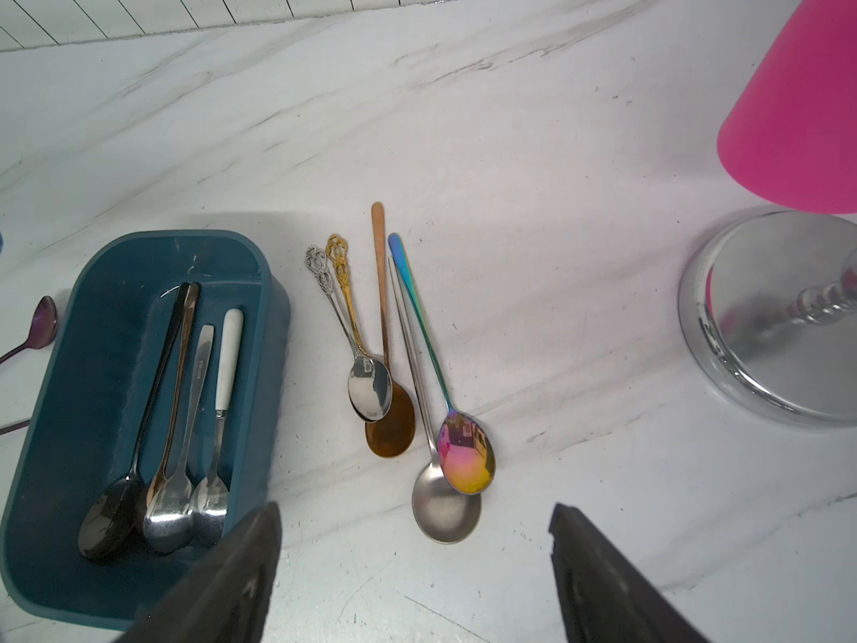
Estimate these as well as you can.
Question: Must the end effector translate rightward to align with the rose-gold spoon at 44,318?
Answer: No

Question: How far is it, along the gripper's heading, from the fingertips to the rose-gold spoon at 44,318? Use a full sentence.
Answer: The approach-axis offset between the TCP and the rose-gold spoon at 44,318 is 25.0 cm.

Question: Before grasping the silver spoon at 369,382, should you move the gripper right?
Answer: No

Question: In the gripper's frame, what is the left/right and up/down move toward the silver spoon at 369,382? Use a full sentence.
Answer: The in-plane displacement from the gripper axis to the silver spoon at 369,382 amounts to 3.6 cm left and 7.5 cm down.

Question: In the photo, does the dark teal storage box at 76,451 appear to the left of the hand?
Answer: Yes

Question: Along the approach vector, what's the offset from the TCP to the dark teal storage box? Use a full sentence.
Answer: The forward offset of the dark teal storage box from the gripper's fingertips along the gripper's pointing direction is 14.2 cm.

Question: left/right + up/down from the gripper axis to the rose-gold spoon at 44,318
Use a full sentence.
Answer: The alignment correction needed for the rose-gold spoon at 44,318 in the gripper's own frame is 36.4 cm left and 6.6 cm down.

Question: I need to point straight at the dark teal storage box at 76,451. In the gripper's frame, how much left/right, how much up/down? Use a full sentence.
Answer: To line the gripper up with the dark teal storage box at 76,451 in its own frame, it should move 26.2 cm left and 12.0 cm down.

